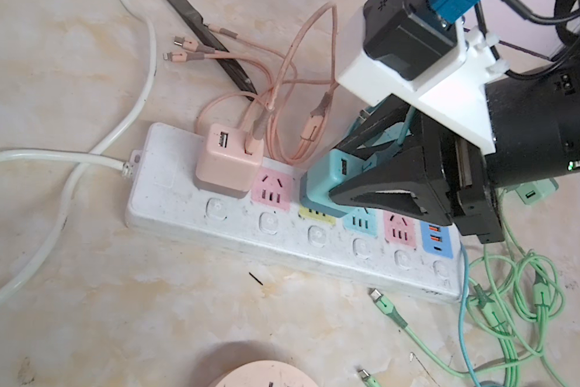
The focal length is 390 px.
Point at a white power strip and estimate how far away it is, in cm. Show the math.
Pixel: (395, 253)
Endpoints: (134, 171), (457, 264)
Apparent span = √((457 - 134)² + (264 - 171)²) = 336 px
Actual span ≈ 29.1 cm
Depth = focal length · actual span / apparent span = 390 · 29.1 / 336 = 33.8 cm
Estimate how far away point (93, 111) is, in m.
0.320
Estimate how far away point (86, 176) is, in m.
0.294
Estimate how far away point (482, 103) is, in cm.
20.3
